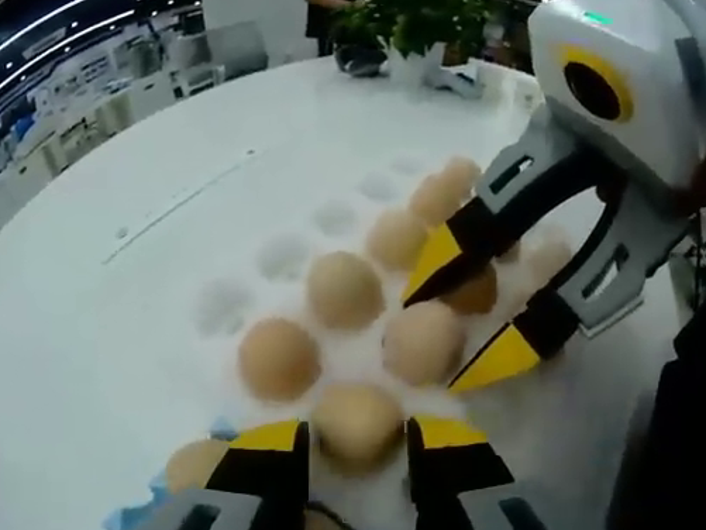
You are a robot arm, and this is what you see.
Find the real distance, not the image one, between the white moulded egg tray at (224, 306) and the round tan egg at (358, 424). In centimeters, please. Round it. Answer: Around 11 cm, point to point.
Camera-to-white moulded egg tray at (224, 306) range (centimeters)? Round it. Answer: 17 cm from the camera.
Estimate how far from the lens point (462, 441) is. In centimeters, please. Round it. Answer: 8 cm from the camera.
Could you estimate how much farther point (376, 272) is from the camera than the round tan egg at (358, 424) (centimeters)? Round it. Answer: The gap is 8 cm.
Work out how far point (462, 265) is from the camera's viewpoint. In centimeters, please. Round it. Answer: Looks like 14 cm.
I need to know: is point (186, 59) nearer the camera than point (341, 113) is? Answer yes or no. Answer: no
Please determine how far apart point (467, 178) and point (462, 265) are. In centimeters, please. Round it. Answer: Approximately 12 cm.
